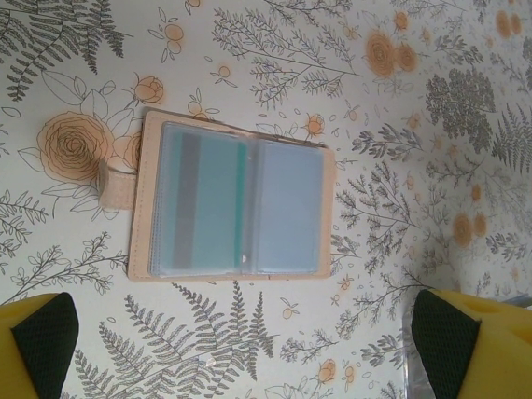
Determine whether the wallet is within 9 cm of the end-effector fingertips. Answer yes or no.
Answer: No.
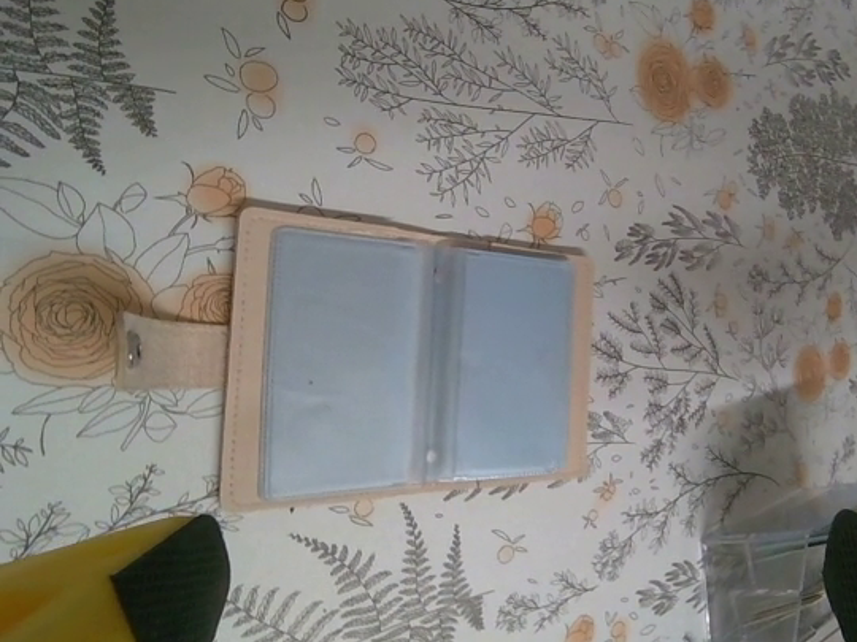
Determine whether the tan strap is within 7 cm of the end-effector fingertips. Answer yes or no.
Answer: No.
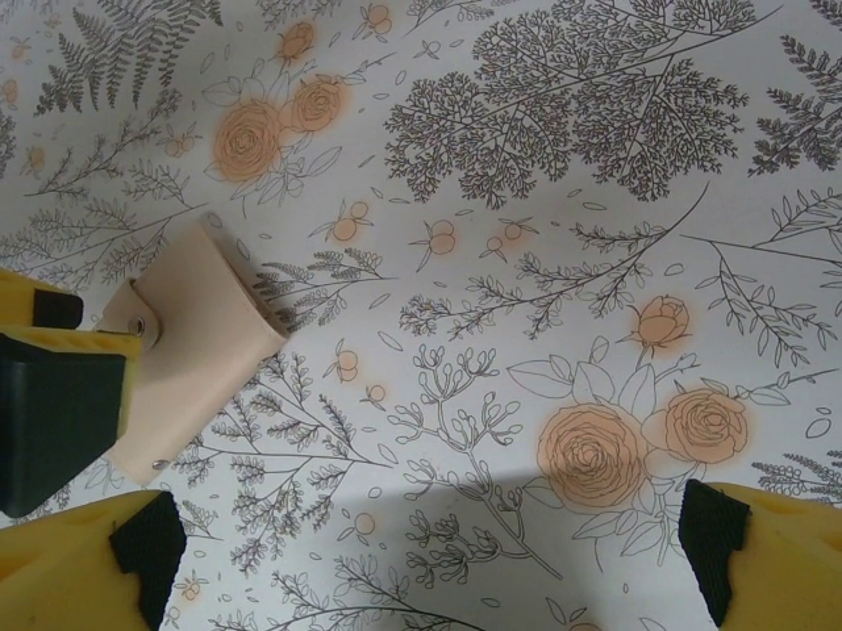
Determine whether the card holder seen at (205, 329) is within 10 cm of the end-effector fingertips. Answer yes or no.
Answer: No.
